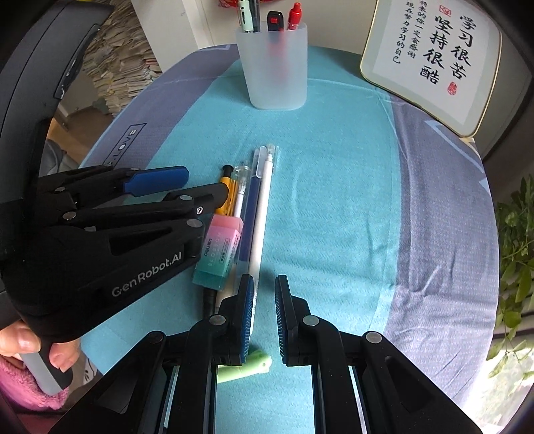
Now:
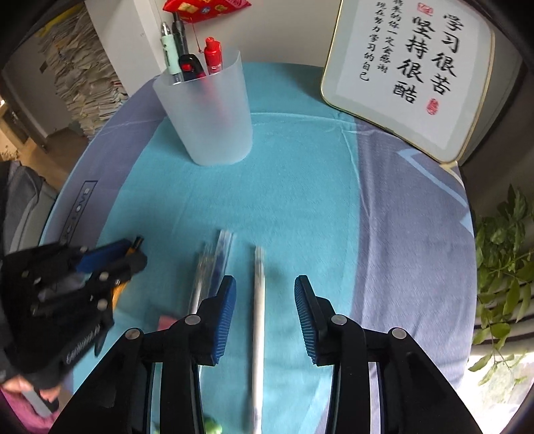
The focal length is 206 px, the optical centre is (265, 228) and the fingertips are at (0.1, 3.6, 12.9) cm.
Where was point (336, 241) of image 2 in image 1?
[383, 171]
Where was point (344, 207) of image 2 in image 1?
[386, 149]
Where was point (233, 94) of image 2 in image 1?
[300, 50]
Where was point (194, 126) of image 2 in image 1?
[261, 73]
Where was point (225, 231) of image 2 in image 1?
[288, 154]
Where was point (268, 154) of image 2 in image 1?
[320, 107]
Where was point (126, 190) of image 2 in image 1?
[181, 126]
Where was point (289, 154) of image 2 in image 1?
[338, 108]
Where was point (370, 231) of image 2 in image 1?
[408, 169]
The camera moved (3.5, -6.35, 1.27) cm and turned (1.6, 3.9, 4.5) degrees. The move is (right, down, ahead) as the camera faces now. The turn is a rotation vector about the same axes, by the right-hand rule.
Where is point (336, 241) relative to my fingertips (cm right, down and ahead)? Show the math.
In image 1: (383, 171)
Lens distortion: too large to triangulate
Depth by eye: about 15.2 cm
Right of the camera: about 5.4 cm
Down from the camera: about 1.0 cm
Offset = (right, down, depth) - fingertips = (5.4, 1.0, 15.2) - (0.1, 3.6, 12.9) = (5.3, -2.6, 2.3) cm
If I closed now, would that point be between the fingertips? no
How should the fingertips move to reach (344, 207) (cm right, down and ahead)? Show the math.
In image 1: (386, 149)
Lens distortion: too large to triangulate
Depth by eye: about 16.3 cm
Right of the camera: about 6.6 cm
Down from the camera: about -1.8 cm
Offset = (right, down, depth) - fingertips = (6.6, -1.8, 16.3) - (0.1, 3.6, 12.9) = (6.5, -5.4, 3.4) cm
If I closed now, would that point be between the fingertips? no
